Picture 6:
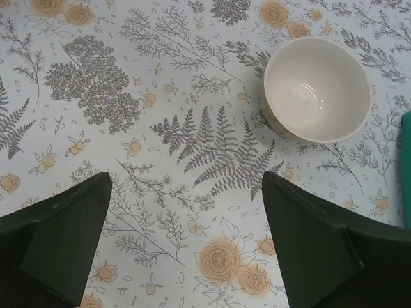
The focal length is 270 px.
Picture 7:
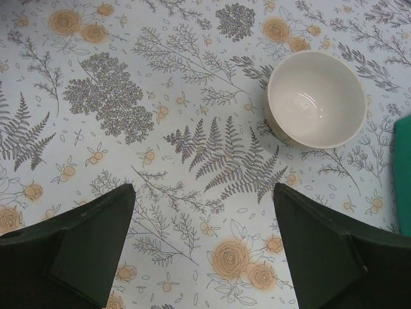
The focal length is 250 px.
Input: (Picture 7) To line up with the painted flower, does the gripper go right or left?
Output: Left
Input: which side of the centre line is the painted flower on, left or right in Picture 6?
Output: Left
